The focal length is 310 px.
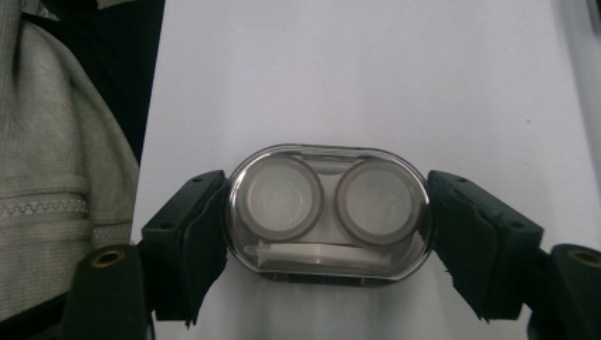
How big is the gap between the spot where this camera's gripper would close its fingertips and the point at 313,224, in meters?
0.037

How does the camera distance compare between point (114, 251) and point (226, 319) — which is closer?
point (114, 251)

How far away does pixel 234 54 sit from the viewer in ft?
0.415

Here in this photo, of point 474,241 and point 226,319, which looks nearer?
point 474,241

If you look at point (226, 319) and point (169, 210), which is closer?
point (169, 210)

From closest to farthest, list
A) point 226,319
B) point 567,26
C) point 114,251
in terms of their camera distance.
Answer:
point 114,251, point 226,319, point 567,26

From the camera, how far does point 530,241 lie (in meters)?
0.061

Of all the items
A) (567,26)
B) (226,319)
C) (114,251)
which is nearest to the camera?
(114,251)

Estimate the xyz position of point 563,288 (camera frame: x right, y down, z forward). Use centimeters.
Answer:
(4.6, 2.1, 5.3)

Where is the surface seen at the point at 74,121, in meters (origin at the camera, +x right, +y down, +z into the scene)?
(-0.118, -0.026, 0.160)

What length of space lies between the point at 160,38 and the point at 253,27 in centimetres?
3.9

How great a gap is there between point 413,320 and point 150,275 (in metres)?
0.086

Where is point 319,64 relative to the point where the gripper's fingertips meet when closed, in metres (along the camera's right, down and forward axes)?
(-0.001, -0.050, 0.013)

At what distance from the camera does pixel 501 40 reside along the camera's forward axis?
0.129 meters

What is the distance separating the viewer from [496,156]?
0.117 m

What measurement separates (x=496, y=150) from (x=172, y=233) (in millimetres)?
118

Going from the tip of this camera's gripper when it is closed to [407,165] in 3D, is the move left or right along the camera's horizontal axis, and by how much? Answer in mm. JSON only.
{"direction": "right", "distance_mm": 19}

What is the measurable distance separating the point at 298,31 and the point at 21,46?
0.563ft

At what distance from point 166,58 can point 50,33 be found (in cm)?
17.5

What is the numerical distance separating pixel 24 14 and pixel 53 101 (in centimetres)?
13.3

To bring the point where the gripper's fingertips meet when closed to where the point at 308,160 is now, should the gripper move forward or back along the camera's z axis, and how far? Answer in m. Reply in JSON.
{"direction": "back", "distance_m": 0.030}

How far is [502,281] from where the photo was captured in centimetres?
6.4

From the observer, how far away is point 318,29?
0.129m

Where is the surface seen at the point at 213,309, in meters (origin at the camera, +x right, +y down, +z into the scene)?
(-0.030, 0.048, 0.106)

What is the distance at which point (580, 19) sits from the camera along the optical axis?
13.1 centimetres

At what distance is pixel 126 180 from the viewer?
198 mm

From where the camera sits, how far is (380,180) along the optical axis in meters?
0.078
